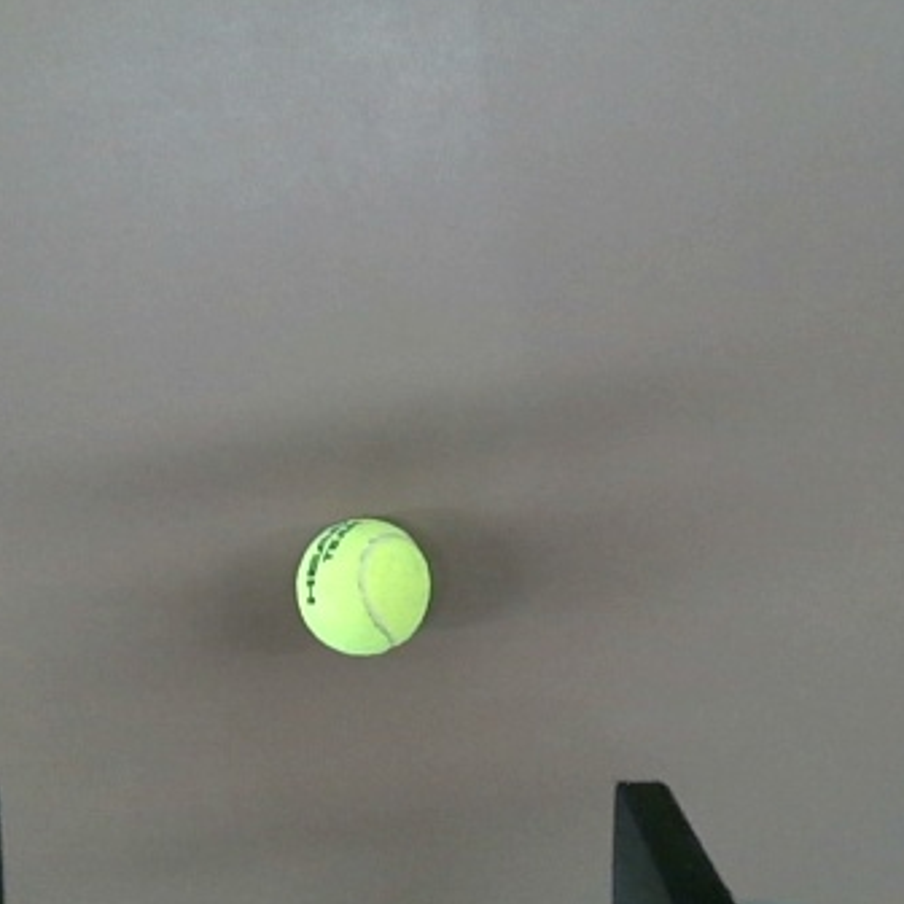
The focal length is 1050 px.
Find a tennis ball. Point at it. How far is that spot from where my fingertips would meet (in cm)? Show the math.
Where the fingertips would meet: pixel (311, 804), depth: about 16.4 cm
Tennis ball: pixel (364, 590), depth: about 48.6 cm
Ahead = object depth - fingertip depth = 48.6 - 16.4 = 32.2 cm
Right of the fingertips: about 0.5 cm
Down from the fingertips: about 2.2 cm
Total distance = sqrt(ahead^2 + right^2 + down^2) = sqrt(32.2^2 + 0.5^2 + 2.2^2) = 32.3 cm
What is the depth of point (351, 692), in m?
0.555
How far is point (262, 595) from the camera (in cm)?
54.4
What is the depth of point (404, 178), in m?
0.503
